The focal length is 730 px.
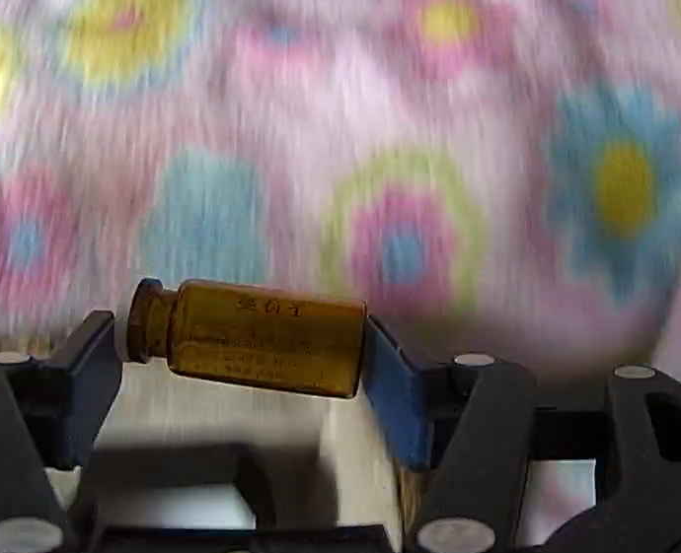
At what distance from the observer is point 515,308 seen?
207 millimetres

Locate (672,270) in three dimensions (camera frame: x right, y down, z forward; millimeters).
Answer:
(98, 2, 202)

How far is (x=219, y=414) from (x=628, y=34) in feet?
0.593

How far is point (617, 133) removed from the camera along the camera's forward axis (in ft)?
0.703

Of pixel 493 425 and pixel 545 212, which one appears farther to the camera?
pixel 545 212

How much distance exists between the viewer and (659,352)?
0.649 ft

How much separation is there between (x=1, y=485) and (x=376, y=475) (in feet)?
0.419

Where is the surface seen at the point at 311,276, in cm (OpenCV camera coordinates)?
(-0.8, 0.0, 21.6)

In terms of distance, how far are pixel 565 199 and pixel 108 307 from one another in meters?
0.140

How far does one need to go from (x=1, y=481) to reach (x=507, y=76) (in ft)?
0.627

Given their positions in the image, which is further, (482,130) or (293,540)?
(482,130)

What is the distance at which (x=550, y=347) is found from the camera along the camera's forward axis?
0.677ft

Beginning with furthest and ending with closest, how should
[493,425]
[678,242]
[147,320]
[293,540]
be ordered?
[678,242] > [147,320] > [493,425] > [293,540]

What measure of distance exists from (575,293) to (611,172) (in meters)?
0.039

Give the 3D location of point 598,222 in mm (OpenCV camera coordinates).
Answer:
(76, -14, 207)

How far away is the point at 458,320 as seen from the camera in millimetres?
210

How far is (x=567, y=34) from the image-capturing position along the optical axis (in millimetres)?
225

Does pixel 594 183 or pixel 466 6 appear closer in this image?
pixel 594 183

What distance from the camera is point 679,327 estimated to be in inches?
7.53

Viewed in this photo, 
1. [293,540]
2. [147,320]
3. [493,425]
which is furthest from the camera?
[147,320]

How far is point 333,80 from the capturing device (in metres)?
0.225

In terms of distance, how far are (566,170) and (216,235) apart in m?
0.106

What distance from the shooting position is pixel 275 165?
0.728ft
